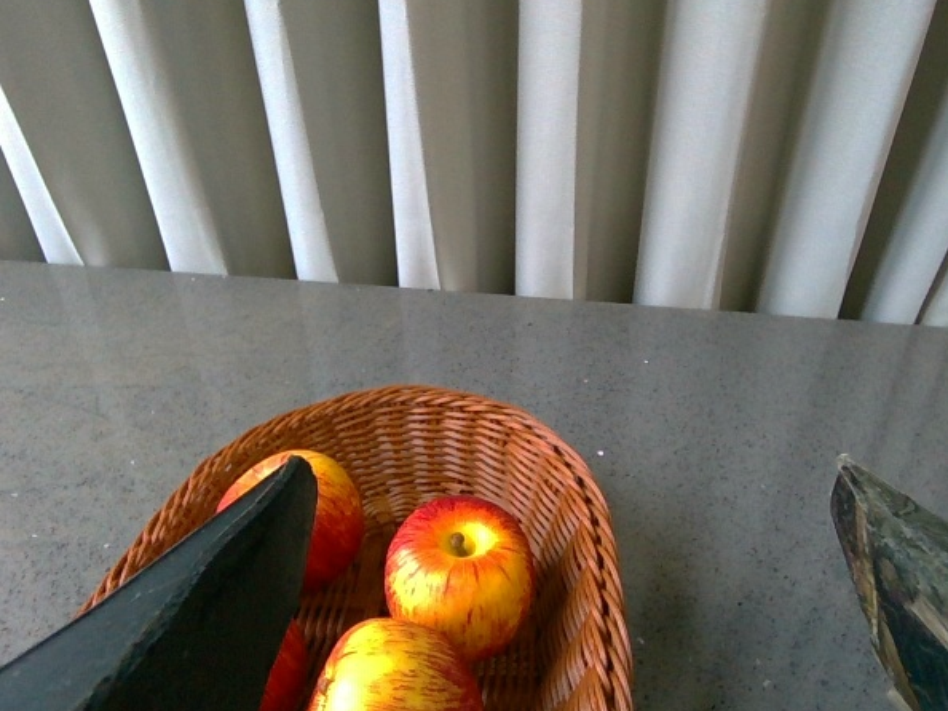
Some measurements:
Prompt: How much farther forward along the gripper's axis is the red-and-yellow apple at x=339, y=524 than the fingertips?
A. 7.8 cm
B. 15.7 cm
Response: B.

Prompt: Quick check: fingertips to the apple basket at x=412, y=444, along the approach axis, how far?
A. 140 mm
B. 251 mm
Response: B.

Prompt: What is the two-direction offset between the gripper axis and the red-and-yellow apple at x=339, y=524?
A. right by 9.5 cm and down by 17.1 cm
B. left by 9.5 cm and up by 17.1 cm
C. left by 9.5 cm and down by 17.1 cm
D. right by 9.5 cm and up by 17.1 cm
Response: C.

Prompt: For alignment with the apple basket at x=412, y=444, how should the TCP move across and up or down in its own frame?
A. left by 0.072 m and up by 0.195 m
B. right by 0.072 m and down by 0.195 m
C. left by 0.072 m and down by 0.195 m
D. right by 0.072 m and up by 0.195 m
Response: C.

